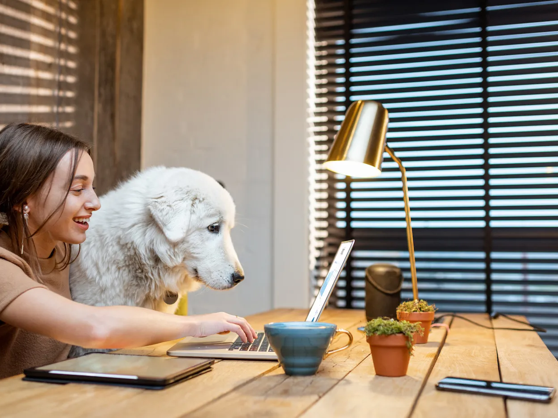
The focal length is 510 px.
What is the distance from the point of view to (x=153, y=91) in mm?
3357

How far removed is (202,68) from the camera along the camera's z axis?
10.7 ft

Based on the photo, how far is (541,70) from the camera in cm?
278

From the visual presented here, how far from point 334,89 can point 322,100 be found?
0.09 meters

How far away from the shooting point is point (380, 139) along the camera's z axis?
64.2 inches

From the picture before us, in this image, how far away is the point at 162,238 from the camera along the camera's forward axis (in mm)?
1701

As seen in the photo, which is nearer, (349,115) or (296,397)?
(296,397)

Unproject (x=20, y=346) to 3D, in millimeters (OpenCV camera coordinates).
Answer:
(-662, 352, 1297)

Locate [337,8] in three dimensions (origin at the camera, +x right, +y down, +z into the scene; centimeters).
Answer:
(35, -121, 307)

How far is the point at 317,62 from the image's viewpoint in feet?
10.2

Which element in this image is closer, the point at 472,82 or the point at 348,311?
the point at 348,311

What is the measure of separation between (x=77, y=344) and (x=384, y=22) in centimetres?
263

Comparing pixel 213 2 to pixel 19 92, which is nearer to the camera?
pixel 19 92

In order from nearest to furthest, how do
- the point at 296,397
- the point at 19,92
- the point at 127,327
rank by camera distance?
1. the point at 296,397
2. the point at 127,327
3. the point at 19,92

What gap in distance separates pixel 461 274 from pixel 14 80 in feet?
8.18

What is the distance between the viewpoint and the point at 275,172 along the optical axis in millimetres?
3045

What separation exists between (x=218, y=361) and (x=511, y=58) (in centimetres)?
250

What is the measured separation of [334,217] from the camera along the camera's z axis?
3.03 m

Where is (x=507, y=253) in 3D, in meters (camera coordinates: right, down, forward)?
(1.24, 0.24, 2.80)

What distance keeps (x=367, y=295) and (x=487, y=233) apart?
3.92 feet

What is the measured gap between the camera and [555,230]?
107 inches

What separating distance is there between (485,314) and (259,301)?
1.28 metres

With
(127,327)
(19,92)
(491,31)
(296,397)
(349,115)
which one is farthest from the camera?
(491,31)
